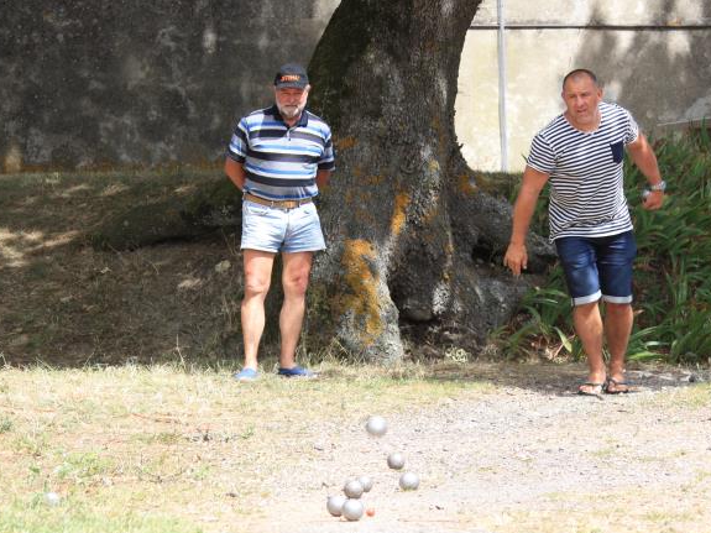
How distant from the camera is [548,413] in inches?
532

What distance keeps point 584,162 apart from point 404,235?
4.39m

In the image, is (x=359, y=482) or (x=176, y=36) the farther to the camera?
(x=176, y=36)

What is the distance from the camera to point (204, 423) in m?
12.7

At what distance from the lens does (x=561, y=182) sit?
558 inches

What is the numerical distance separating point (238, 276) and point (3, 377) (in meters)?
6.51

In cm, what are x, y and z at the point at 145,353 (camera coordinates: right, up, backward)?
(-156, -64, -1970)

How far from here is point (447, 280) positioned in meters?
18.6

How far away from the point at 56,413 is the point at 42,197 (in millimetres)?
11660

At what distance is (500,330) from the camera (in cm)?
1887

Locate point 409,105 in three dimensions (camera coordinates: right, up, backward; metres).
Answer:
(0.38, 1.12, -18.41)

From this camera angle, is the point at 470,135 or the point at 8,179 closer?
the point at 8,179

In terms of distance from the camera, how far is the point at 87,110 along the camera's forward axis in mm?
28348

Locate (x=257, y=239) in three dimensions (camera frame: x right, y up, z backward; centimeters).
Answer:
(-56, 16, -1525)

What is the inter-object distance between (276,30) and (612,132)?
15313 mm

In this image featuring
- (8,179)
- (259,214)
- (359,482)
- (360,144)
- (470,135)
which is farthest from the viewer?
(470,135)

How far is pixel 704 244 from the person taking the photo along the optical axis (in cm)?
2039

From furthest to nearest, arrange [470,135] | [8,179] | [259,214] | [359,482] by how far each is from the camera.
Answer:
[470,135] > [8,179] > [259,214] > [359,482]

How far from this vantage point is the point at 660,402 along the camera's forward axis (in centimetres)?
1380

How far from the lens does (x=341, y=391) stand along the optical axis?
47.3ft

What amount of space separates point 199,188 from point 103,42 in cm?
615

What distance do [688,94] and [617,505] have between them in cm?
2183

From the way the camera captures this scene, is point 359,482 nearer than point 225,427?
Yes
